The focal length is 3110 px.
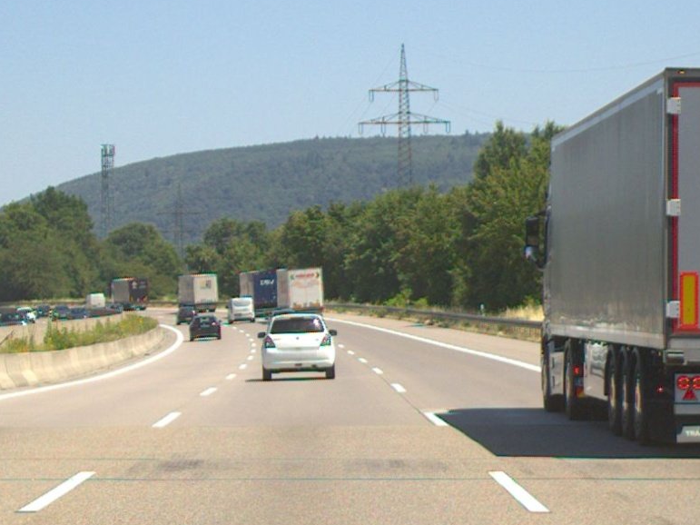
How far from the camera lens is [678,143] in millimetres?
32612

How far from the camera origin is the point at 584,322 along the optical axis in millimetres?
43401

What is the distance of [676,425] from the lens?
110 ft

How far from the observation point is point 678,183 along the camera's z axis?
108ft
